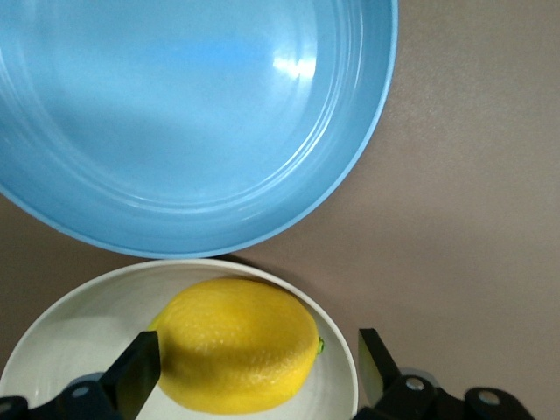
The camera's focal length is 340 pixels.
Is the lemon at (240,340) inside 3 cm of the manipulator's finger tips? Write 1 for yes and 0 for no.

1

